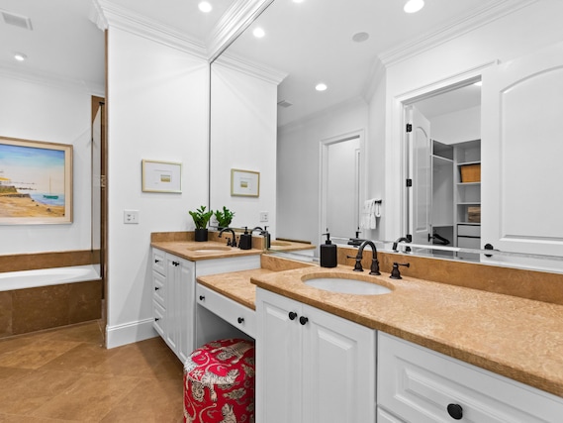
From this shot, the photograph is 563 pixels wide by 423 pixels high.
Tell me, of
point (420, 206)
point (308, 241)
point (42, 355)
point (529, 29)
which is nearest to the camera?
point (529, 29)

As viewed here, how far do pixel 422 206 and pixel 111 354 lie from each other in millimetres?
2463

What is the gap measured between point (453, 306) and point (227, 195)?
202cm

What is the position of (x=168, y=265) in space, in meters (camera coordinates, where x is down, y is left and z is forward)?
(0.40, 0.84, 2.13)

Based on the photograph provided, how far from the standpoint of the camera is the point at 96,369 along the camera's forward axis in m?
2.03

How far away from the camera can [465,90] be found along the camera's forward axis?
106cm

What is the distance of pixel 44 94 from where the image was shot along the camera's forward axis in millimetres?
3217

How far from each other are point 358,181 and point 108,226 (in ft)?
6.73

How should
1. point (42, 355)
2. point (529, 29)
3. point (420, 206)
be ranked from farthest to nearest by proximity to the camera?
point (42, 355)
point (420, 206)
point (529, 29)

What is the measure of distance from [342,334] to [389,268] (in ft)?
1.94

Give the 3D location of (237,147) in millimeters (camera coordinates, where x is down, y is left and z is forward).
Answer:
(-548, 374, 2461)

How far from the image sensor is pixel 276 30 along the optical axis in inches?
80.0

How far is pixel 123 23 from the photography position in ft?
7.81

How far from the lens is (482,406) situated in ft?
1.97

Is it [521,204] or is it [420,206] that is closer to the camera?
[521,204]

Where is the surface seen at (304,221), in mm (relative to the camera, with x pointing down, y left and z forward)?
(60, -136, 1746)

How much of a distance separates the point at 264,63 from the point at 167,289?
6.05 feet

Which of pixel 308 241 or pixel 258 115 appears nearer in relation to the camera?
pixel 308 241

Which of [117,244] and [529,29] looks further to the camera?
[117,244]

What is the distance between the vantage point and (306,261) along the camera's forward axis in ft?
5.54

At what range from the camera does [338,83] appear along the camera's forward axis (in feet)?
5.15

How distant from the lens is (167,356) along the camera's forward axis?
87.7 inches

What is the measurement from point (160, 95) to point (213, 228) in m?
1.30
